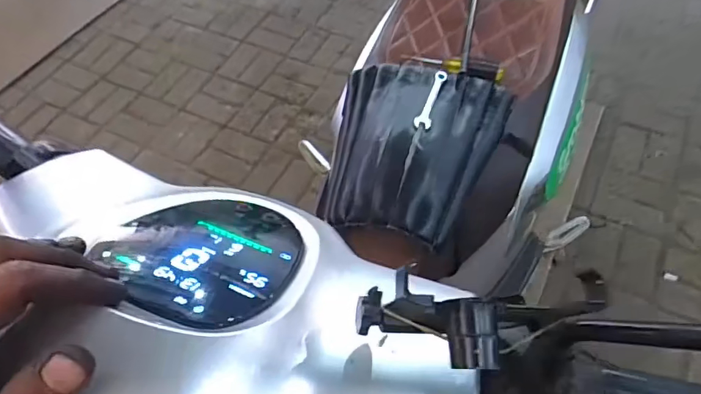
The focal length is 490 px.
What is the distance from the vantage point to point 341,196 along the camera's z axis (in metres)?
0.73

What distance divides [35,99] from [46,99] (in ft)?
0.13

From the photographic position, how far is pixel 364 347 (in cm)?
25.5

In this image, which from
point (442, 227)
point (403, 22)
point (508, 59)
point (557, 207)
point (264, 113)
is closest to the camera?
point (442, 227)

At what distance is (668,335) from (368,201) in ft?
1.67

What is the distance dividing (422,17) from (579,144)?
940 mm

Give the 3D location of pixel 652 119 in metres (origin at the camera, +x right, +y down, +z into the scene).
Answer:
(1.103, -0.284, 1.782)

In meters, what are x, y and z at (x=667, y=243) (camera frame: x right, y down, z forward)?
(0.922, 0.136, 1.421)

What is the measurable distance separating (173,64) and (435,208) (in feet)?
5.51

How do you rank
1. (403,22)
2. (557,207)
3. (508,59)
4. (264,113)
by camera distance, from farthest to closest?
(264,113) > (557,207) > (403,22) > (508,59)

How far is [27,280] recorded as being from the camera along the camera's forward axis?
201mm

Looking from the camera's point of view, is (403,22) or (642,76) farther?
(642,76)

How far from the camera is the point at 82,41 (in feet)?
7.17

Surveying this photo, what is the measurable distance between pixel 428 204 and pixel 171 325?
1.562ft

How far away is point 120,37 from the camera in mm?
2170

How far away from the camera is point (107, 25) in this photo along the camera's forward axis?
223.7 cm

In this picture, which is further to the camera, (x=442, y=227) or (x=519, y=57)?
(x=519, y=57)

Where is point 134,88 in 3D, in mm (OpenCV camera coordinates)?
(-865, -437, 1955)

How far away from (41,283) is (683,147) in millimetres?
1721

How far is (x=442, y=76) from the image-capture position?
0.76 meters

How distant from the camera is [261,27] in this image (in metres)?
2.06

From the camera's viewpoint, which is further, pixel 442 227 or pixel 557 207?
pixel 557 207

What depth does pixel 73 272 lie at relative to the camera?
8.44 inches
